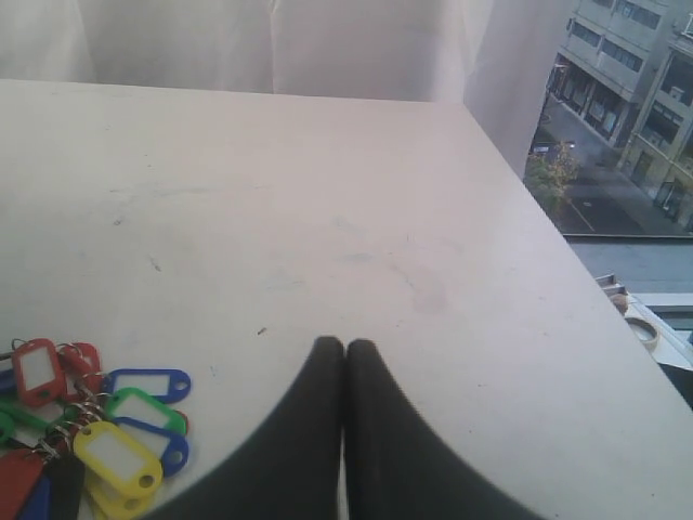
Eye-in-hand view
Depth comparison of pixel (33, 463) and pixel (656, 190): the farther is pixel (656, 190).
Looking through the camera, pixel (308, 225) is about 454 mm away.
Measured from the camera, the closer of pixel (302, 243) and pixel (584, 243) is pixel (302, 243).
